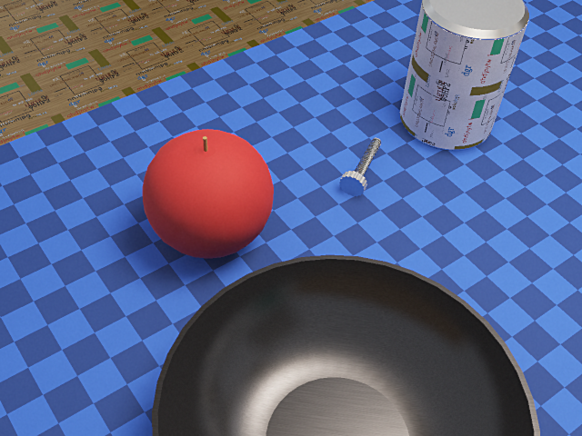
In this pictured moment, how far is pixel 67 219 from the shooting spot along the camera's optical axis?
50.2cm

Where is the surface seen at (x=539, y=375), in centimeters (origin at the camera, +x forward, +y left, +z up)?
(43.7, -15.0, -9.5)

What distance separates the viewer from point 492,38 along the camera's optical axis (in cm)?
48.1

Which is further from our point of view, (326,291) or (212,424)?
(326,291)

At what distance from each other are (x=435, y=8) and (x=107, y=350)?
31.0cm

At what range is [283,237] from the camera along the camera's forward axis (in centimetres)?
49.9

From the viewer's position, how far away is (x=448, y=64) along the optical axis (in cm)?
50.2

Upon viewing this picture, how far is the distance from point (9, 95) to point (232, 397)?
63.29 inches

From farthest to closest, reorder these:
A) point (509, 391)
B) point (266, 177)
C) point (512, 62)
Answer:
point (512, 62)
point (266, 177)
point (509, 391)

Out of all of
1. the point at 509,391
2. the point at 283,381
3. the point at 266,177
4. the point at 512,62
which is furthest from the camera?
the point at 512,62

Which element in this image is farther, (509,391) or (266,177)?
(266,177)

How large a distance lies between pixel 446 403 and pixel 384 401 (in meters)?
0.035

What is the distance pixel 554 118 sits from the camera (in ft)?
1.947

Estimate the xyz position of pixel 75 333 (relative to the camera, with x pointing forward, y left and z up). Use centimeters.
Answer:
(44.2, 13.1, -7.1)

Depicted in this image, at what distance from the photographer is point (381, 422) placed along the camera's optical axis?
0.408 metres

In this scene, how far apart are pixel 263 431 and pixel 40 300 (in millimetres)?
167

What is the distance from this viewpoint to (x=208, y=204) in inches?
16.91

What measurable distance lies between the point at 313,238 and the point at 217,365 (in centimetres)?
12.8

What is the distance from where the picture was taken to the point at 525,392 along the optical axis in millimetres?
375

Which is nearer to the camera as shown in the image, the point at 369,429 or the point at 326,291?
the point at 369,429

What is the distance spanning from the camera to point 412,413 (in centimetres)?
41.2

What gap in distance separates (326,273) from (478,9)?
21.6 centimetres

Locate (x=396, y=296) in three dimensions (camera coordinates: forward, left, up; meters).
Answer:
(0.430, -0.062, -0.047)
